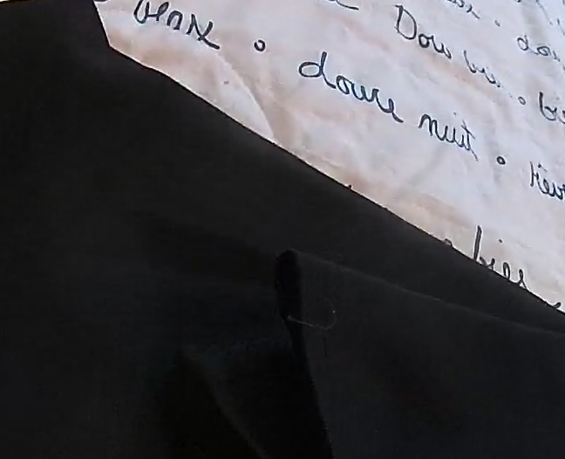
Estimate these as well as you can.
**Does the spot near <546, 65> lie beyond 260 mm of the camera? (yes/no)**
Yes

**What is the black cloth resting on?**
It is resting on a pale, slightly wrinkled fabric.

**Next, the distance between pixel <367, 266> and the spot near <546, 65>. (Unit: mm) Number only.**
280

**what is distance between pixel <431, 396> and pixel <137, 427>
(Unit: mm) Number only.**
83

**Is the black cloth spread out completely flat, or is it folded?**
Folded over in places

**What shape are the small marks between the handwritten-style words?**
Small round circles

